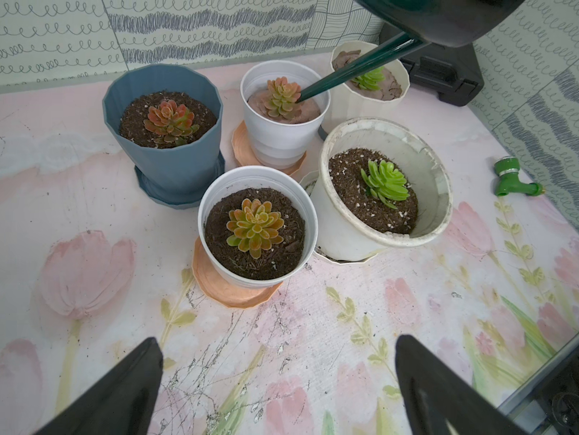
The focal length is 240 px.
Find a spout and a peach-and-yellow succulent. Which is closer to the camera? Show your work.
Spout: at (506, 166), depth ≈ 51.0 cm
Peach-and-yellow succulent: at (255, 224), depth ≈ 26.1 cm
Depths: 26.1 < 51.0
Closer: peach-and-yellow succulent
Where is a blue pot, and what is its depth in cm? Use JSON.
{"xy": [180, 171], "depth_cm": 30.9}
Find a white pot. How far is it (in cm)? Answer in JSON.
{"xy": [347, 240], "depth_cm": 30.5}
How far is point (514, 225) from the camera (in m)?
0.483
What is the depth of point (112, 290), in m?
0.317
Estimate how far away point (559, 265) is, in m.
0.461
